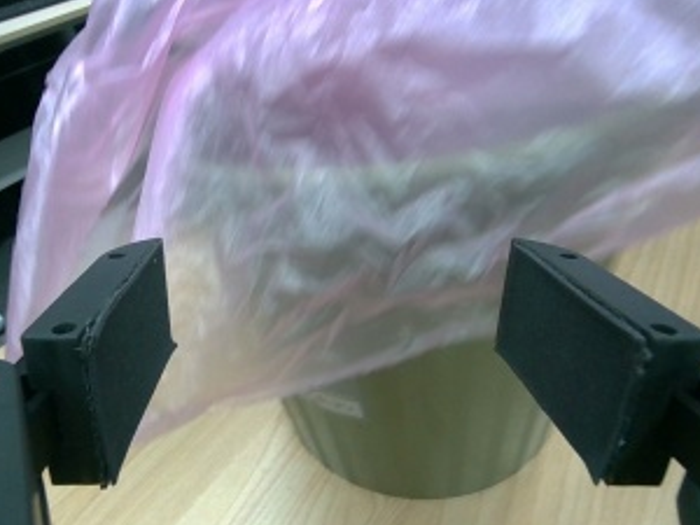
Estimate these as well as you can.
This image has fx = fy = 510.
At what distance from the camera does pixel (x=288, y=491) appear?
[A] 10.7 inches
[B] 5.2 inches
A
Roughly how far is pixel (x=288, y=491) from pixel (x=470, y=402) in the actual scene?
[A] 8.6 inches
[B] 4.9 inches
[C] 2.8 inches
B
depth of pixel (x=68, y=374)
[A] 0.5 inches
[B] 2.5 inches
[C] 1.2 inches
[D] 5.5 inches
B
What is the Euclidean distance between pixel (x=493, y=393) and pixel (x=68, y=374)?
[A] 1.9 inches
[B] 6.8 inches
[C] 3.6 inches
B
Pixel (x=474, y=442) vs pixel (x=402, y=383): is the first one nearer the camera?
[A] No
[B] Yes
A
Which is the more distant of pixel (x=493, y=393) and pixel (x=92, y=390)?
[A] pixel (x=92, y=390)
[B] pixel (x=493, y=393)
B
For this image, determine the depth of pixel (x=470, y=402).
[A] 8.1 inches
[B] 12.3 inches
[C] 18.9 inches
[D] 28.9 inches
A
